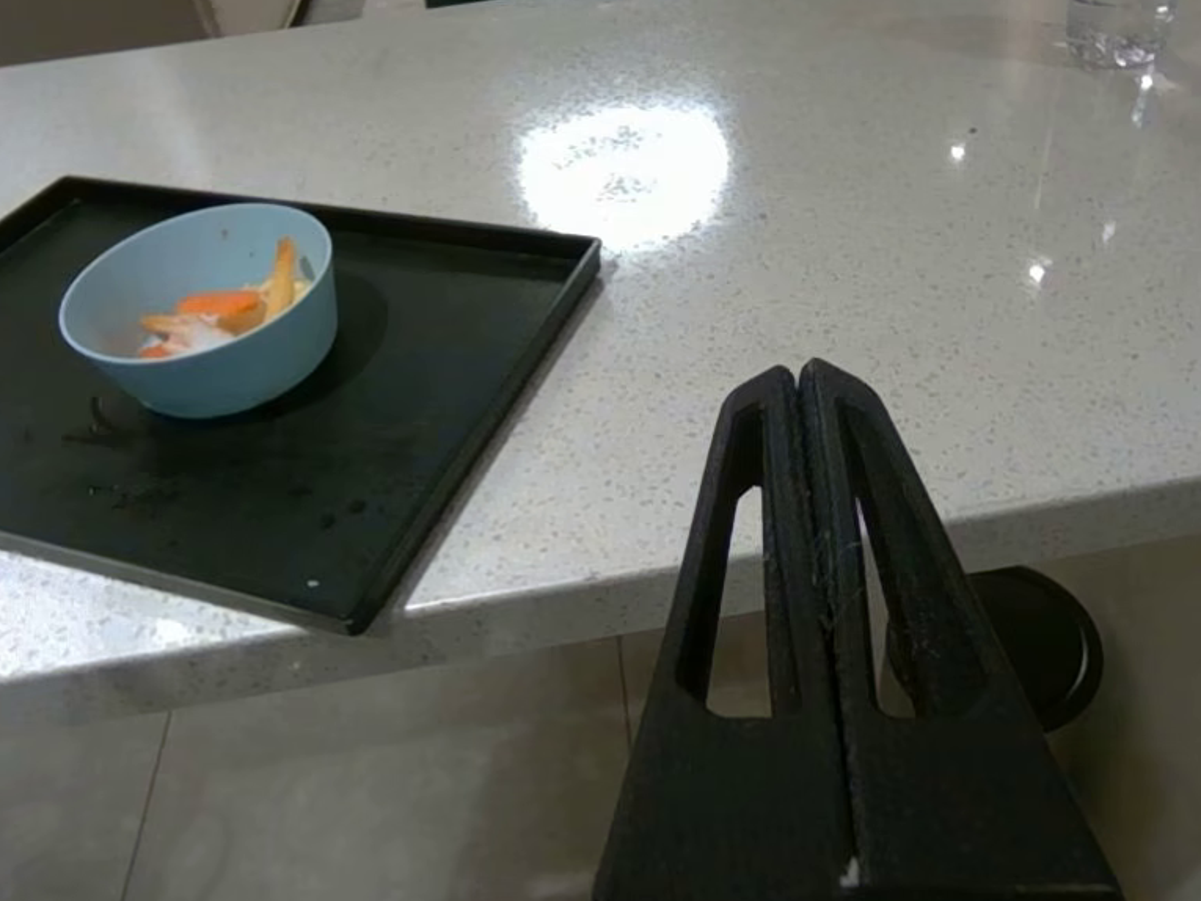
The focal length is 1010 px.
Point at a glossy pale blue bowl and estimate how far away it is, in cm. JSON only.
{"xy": [208, 248], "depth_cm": 50.5}
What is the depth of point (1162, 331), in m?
0.488
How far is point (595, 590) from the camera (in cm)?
40.0
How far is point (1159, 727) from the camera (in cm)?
97.9
